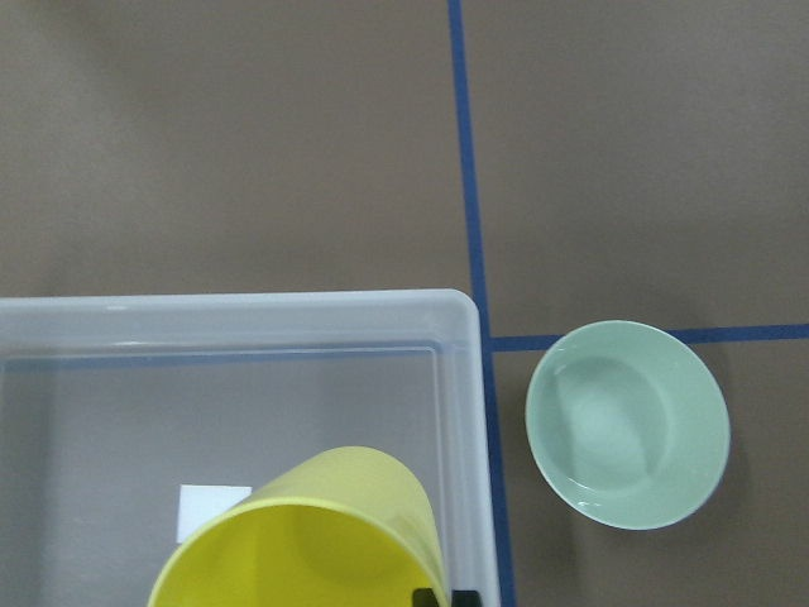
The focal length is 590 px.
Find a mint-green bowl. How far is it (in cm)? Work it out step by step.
Location: (627, 423)
Edges: (628, 321), (628, 527)
Apparent size = 527 - 321 = 206 px
Real size ≈ 12.1 cm
Distance = focal length · real size / apparent size = 590 · 12.1 / 206 = 34.7 cm
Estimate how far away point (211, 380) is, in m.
0.374
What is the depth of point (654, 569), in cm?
35.6
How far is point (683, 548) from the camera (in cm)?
35.8
